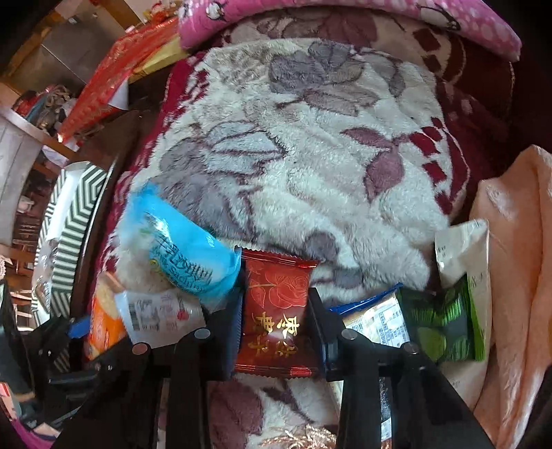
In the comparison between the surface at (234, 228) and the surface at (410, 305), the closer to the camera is the surface at (410, 305).
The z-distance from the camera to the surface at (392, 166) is 14.6 centimetres.
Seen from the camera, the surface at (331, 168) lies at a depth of 15.3 centimetres.
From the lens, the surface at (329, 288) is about 13.1 centimetres away.
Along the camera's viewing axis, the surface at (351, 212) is 13.8 centimetres out.
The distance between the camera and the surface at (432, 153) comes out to 14.4 centimetres.
